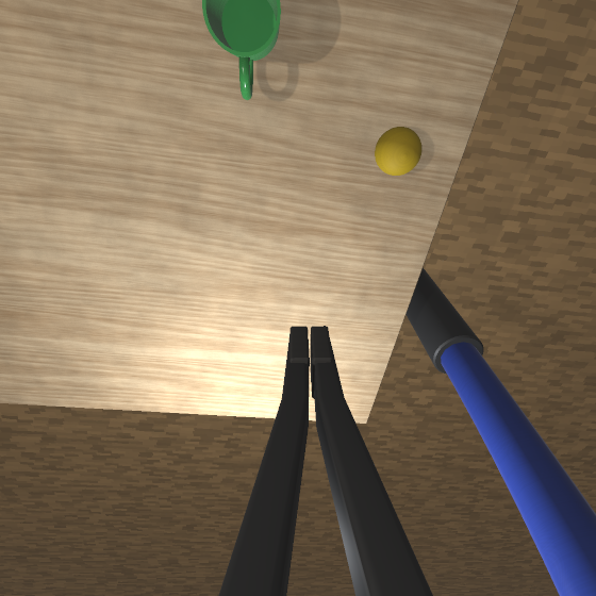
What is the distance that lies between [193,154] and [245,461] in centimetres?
191.9

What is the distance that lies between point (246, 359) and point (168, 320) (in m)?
0.15

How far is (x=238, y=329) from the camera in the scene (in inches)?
24.19

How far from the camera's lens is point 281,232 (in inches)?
20.85

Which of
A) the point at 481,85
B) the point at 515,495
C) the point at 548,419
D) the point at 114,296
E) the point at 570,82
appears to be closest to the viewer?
the point at 515,495

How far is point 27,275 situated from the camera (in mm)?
541

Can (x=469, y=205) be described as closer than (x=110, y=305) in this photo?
No

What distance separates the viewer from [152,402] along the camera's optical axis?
0.69 m

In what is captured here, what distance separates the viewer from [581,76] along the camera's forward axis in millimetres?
1142

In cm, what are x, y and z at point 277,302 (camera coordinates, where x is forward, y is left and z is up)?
(59.1, 3.4, -0.8)

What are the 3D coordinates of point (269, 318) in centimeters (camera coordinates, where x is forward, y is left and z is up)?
(60.7, 4.7, -3.4)

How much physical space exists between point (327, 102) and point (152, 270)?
13.31 inches

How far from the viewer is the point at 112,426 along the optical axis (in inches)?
72.09

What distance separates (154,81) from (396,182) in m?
0.33

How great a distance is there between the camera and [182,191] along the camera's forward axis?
491 mm

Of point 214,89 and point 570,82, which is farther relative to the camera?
point 570,82

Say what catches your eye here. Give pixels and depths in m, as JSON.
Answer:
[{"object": "ball", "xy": [398, 151], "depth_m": 0.428}, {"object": "mug", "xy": [244, 32], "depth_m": 0.402}]

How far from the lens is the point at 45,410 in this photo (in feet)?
5.74
